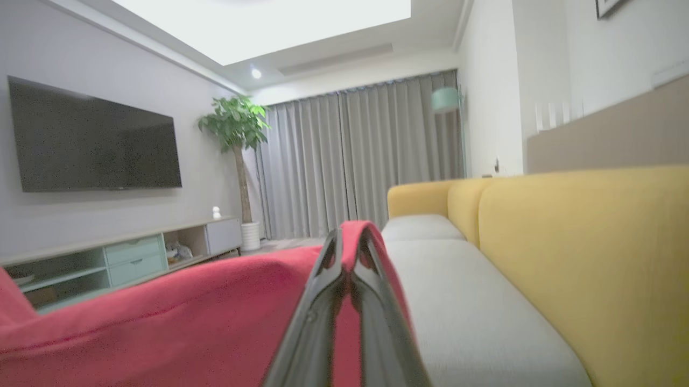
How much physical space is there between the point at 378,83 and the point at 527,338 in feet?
11.86

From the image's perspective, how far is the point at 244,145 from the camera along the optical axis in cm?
340.7

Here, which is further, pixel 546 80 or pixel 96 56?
pixel 96 56

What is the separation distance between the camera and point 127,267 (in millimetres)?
1867

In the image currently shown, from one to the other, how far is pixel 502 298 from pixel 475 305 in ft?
0.33

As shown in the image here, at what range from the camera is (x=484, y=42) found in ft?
6.86

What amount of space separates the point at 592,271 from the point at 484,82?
220.6 centimetres

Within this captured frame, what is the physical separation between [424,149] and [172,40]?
10.021ft

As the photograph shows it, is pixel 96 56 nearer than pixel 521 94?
No

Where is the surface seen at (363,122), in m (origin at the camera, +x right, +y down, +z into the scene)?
(0.253, -1.275, 3.662)

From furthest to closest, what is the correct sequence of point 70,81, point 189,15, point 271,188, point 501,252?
point 271,188, point 189,15, point 70,81, point 501,252

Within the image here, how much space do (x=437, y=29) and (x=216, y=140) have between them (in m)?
2.90

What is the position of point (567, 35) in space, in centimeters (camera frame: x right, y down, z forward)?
(124.7, -101.1, 141.9)

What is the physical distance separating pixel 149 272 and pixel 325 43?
293.9 centimetres

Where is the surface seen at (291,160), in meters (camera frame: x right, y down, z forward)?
(-0.796, -0.817, 3.970)

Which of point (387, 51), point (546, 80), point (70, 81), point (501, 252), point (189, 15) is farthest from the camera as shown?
point (387, 51)

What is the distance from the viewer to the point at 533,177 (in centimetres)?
94.2

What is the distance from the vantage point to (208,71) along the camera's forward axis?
10.517ft

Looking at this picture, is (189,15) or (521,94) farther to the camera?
(189,15)

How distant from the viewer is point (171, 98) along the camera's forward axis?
2717 mm

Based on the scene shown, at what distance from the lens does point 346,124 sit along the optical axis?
146.51 inches

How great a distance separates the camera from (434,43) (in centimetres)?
316.5

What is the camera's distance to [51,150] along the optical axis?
166.4cm
